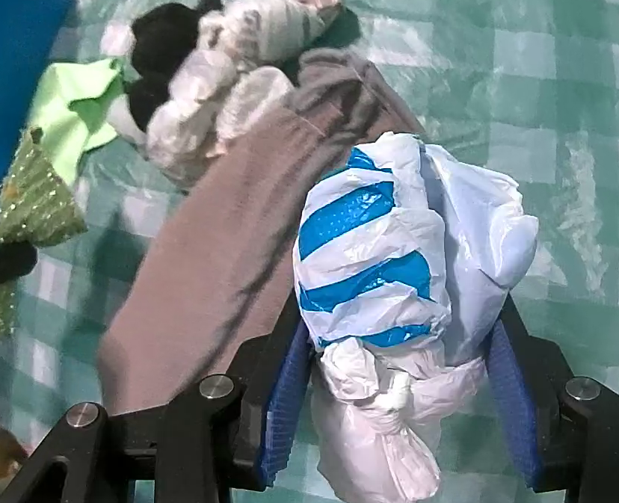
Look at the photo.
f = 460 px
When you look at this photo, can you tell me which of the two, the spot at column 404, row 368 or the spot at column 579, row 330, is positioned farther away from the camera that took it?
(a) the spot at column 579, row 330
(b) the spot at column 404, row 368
(a) the spot at column 579, row 330

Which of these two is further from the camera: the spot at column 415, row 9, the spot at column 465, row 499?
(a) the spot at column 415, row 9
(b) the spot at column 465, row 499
(a) the spot at column 415, row 9

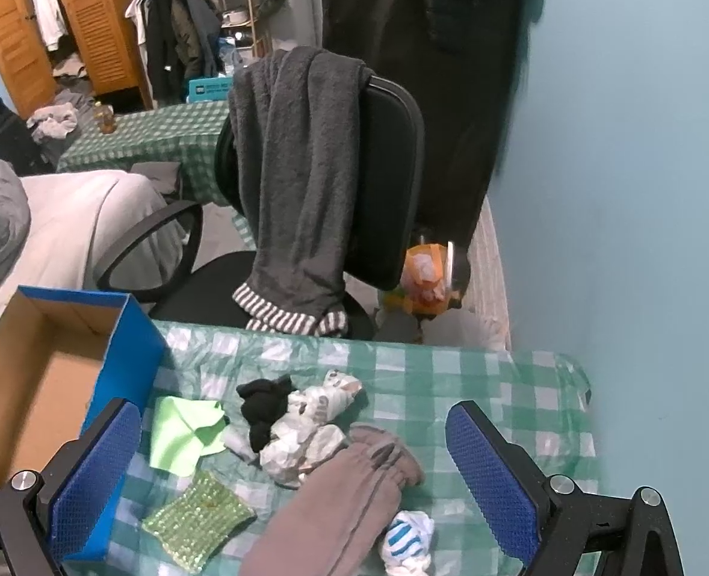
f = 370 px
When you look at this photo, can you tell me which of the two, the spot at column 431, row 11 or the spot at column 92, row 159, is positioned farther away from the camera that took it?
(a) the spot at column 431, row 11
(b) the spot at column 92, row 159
(b) the spot at column 92, row 159

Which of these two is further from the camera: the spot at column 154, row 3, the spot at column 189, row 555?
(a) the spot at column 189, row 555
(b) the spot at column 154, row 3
(b) the spot at column 154, row 3

